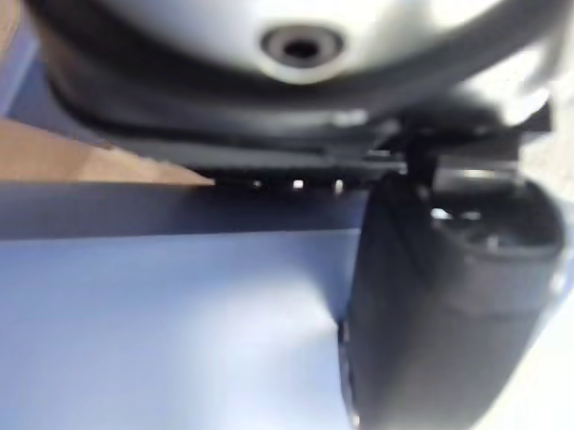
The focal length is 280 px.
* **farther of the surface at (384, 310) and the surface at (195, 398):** the surface at (195, 398)
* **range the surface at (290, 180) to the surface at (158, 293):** 2 in
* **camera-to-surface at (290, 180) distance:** 3 in
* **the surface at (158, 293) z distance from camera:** 3 in
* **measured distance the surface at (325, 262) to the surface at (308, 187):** 1 in
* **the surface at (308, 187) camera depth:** 3 in
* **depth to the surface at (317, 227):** 3 in
